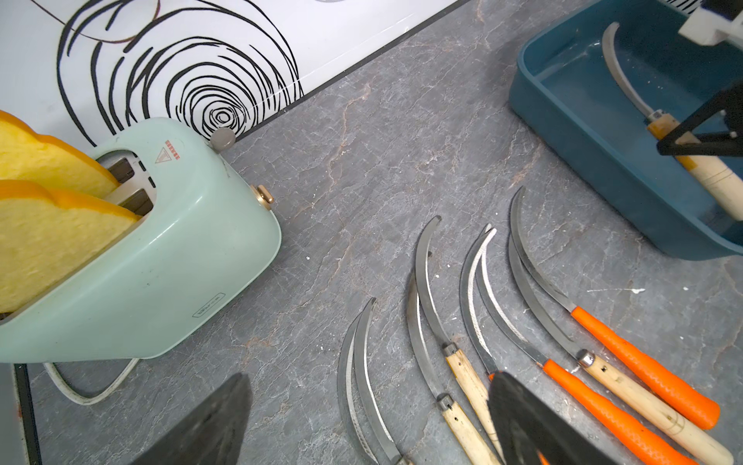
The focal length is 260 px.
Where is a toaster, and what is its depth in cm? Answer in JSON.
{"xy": [160, 262], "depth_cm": 21.9}
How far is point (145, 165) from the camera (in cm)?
22.8
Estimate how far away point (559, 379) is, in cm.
28.8
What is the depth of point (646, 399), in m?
0.268
